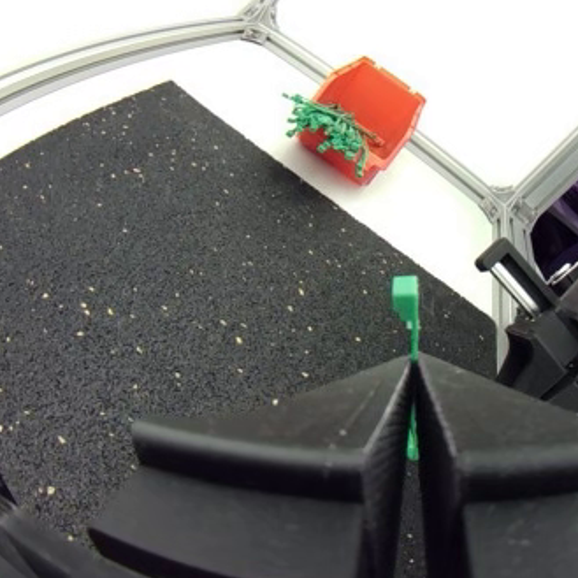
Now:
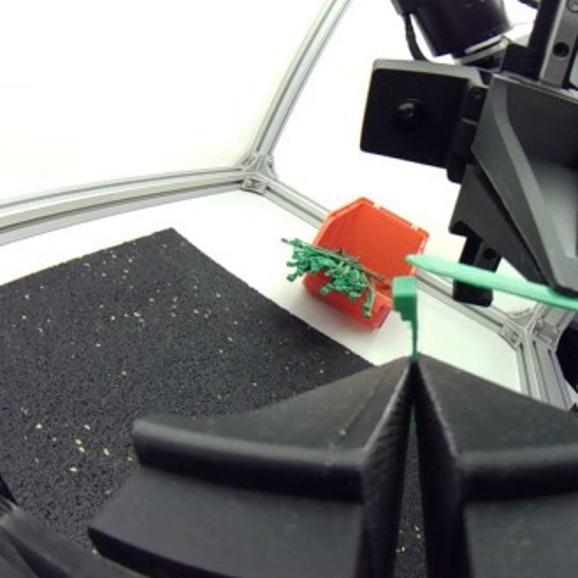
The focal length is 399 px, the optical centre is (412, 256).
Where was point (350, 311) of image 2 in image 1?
[342, 169]
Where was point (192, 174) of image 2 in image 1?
[192, 25]
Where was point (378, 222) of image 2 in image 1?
[377, 82]
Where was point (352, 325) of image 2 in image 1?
[342, 181]
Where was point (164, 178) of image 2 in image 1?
[164, 30]
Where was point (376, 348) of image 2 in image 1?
[362, 205]
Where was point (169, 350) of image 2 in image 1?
[168, 204]
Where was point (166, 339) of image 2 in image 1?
[164, 194]
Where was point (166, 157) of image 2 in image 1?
[167, 9]
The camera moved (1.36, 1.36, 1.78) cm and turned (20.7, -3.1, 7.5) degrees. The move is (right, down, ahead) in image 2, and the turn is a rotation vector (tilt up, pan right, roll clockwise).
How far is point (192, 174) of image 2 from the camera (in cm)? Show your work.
Same point in image 1: (192, 25)
Lens distortion: too large to triangulate
Depth by eye: about 63.8 cm
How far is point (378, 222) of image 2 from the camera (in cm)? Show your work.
Same point in image 1: (377, 82)
Lens distortion: too large to triangulate
Depth by eye: about 71.6 cm
